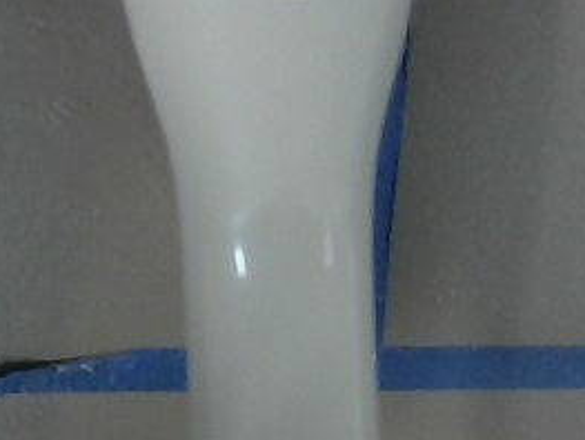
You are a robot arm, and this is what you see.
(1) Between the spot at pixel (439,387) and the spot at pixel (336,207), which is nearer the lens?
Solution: The spot at pixel (336,207)
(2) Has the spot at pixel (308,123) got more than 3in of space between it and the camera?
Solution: Yes
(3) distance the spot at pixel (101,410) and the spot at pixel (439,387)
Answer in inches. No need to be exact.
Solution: Roughly 3in
